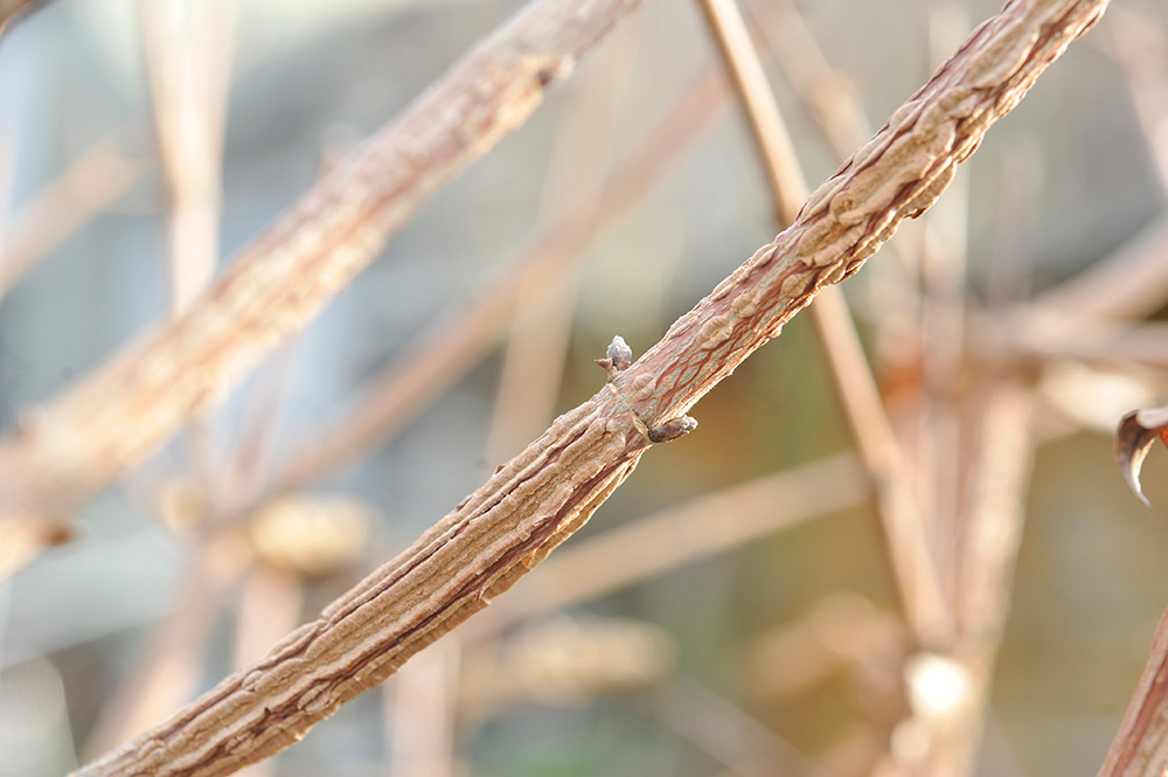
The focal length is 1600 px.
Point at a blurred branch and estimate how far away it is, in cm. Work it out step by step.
Location: (508, 292)
Edges: (277, 488), (722, 92)
Size in the image = sqrt((722 - 277)^2 + (488 - 92)^2) = 596 px
Physical size ≈ 10.0 cm
Depth = focal length * physical size / size in the image = 1600 * 10.0 / 596 = 26.8 cm
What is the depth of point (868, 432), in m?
0.229
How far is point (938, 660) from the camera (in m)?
0.247
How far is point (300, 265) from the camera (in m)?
0.194
